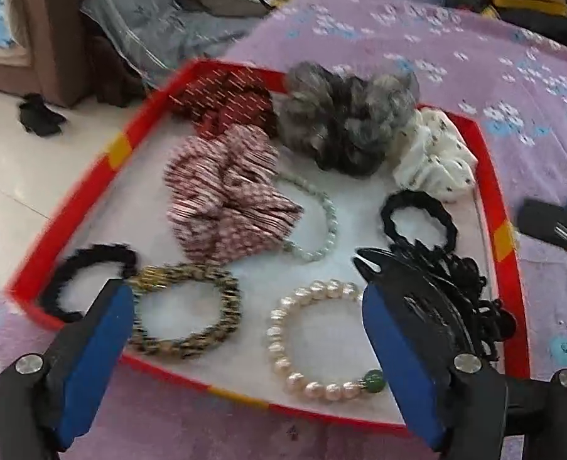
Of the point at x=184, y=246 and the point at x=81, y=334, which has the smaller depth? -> The point at x=81, y=334.
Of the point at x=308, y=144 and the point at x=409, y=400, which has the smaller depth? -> The point at x=409, y=400.
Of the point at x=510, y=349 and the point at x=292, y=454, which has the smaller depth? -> The point at x=292, y=454.
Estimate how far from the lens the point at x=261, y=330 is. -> 189 millimeters.
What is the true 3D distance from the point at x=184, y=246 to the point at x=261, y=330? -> 59 millimeters.
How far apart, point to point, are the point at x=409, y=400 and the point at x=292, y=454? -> 104 millimeters.
